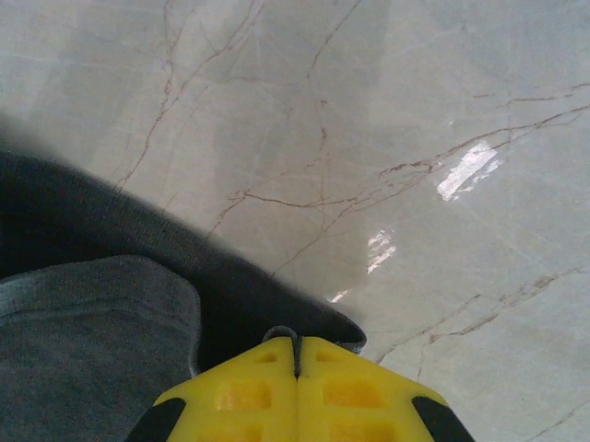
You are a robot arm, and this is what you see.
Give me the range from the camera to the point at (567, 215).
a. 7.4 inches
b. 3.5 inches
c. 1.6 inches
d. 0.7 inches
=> b. 3.5 inches
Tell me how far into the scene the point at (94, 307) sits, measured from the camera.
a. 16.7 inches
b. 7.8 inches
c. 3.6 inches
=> c. 3.6 inches
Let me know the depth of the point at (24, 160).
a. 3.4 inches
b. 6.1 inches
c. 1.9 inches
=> a. 3.4 inches
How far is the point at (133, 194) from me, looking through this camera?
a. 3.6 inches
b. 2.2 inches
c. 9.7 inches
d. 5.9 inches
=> a. 3.6 inches
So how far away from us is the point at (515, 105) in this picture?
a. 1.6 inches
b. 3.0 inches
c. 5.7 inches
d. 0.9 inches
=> b. 3.0 inches
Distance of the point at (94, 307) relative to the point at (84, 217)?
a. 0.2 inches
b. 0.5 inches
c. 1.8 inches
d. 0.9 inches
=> d. 0.9 inches
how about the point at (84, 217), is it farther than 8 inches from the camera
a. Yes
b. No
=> b. No
